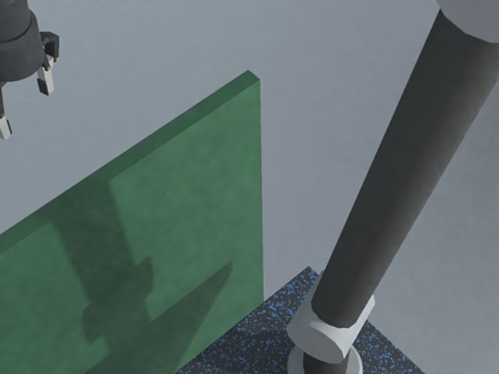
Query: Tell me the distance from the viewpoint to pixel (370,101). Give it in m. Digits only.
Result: 2.185
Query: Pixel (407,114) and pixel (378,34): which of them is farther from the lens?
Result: pixel (378,34)
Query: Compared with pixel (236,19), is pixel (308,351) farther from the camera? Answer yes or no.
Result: No.
